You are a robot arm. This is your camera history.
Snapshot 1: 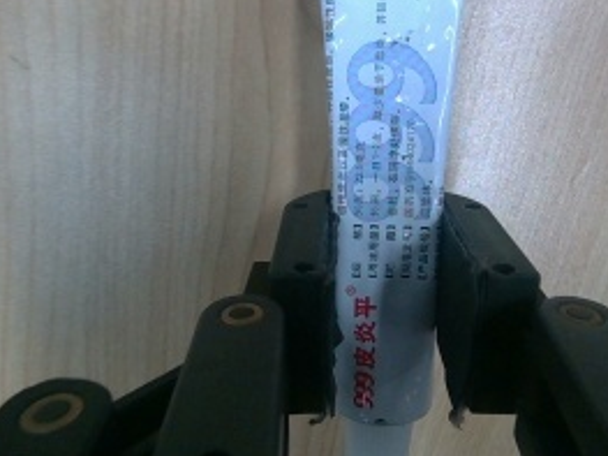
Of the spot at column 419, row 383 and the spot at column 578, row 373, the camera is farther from the spot at column 419, row 383.
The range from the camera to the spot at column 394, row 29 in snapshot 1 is 7.3 cm.
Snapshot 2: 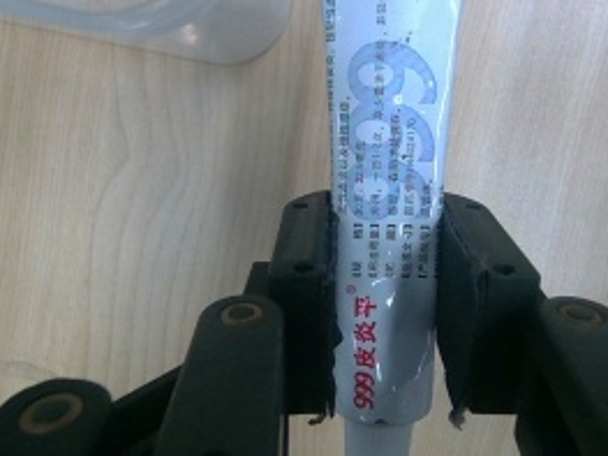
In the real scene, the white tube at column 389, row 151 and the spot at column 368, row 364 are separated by 4.1 cm, point to point.
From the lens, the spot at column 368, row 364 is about 9.7 cm away.
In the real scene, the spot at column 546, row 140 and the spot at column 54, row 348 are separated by 25.8 cm, point to point.
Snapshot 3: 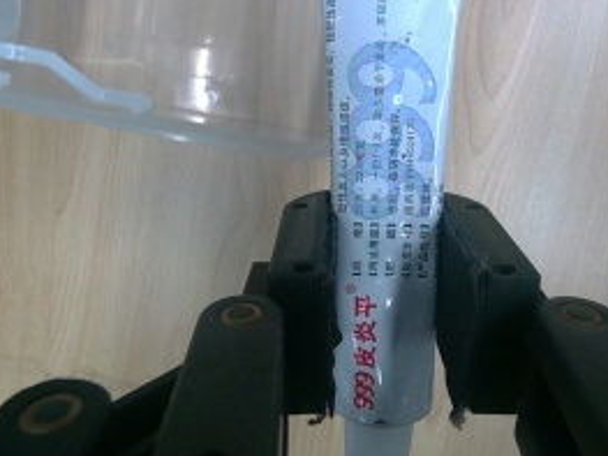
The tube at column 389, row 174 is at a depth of 9.0 cm.
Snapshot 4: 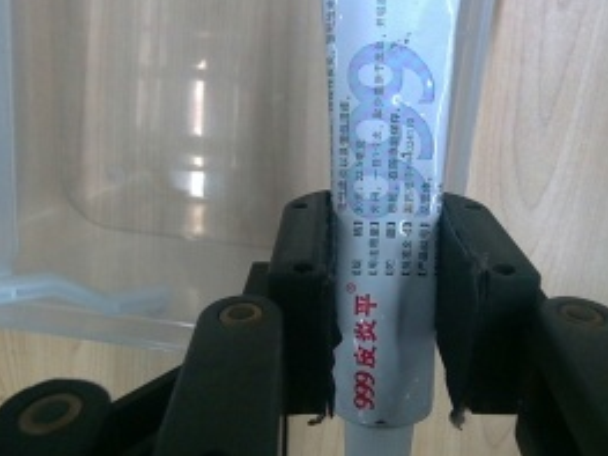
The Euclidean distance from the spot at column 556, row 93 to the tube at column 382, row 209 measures 17.0 cm.
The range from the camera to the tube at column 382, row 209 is 9.1 cm.
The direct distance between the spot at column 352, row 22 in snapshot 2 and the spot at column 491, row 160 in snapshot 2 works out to 15.7 cm.
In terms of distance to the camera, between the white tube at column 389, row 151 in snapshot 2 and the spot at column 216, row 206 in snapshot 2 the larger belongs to the spot at column 216, row 206 in snapshot 2.
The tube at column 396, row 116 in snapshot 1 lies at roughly 7.5 cm from the camera.
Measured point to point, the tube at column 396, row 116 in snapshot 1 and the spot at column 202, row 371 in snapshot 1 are 4.5 cm apart.
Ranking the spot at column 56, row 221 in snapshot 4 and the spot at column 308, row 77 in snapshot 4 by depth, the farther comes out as the spot at column 56, row 221 in snapshot 4.
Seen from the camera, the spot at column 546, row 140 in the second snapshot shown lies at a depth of 21.1 cm.
